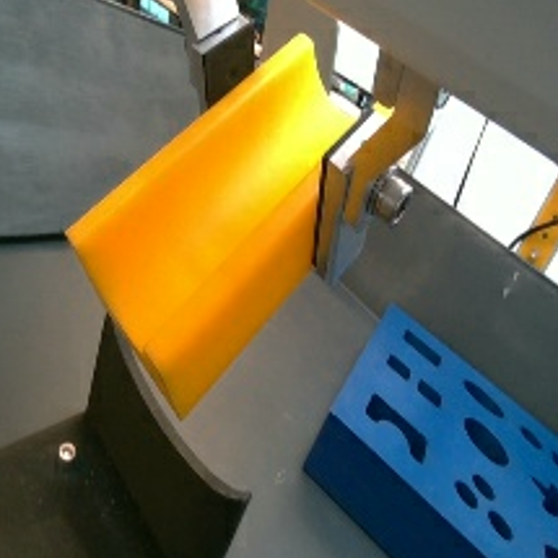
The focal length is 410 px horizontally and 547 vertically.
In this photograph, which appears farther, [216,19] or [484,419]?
[484,419]

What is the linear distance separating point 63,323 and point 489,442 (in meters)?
0.391

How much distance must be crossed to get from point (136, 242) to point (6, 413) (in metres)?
0.196

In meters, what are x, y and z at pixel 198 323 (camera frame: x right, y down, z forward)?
(-0.022, 0.009, 0.110)

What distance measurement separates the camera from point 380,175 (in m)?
0.107

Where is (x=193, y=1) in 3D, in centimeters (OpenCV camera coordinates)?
(-2.6, -6.4, 12.3)

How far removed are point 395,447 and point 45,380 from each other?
255 mm

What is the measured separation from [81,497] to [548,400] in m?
0.502

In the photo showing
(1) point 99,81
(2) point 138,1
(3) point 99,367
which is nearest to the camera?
(3) point 99,367

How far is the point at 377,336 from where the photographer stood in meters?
0.425

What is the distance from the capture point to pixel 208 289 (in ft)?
0.372

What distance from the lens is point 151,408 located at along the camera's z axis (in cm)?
22.1

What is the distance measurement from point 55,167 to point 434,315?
471mm

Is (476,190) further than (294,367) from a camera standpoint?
Yes

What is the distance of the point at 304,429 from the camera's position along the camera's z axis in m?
0.358

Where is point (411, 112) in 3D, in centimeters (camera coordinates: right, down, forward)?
(3.0, -2.9, 9.5)

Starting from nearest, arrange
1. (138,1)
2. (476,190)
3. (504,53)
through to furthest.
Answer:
(504,53) → (476,190) → (138,1)

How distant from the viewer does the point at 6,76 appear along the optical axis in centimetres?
35.8

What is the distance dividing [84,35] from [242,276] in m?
0.420

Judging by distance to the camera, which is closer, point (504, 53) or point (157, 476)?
point (504, 53)

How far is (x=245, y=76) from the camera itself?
5.58 inches

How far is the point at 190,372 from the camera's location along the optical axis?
11.4 cm

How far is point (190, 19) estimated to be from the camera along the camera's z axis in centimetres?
12.5
